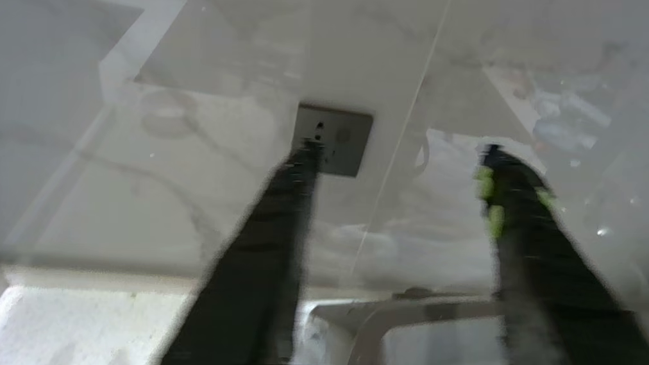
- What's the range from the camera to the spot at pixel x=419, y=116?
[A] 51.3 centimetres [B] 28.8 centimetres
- A
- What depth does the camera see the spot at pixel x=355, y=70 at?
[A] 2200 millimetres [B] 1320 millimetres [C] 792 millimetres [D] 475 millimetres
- D
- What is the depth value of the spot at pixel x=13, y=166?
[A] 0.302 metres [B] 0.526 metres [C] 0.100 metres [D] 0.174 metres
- B
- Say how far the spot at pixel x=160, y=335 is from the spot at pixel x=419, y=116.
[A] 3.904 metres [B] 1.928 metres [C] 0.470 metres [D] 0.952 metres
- C
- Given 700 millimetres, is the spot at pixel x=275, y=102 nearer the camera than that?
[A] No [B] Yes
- B
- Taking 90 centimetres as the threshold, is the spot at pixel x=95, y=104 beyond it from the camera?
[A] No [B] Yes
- A
